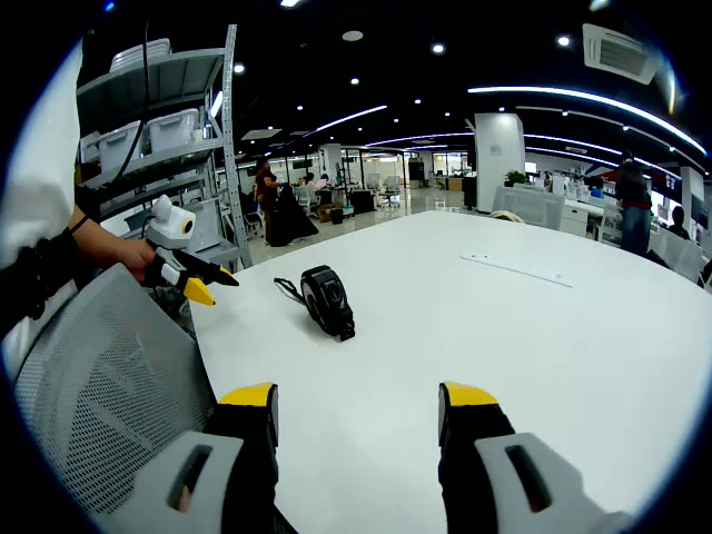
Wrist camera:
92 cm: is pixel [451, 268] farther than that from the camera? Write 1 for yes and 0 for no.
0
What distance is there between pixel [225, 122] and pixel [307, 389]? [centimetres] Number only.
110.7
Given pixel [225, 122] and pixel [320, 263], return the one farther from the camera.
pixel [225, 122]
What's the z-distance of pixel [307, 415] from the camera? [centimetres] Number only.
20.6
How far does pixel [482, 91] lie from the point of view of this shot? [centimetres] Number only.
288.3
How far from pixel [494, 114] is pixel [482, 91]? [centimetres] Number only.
114.0
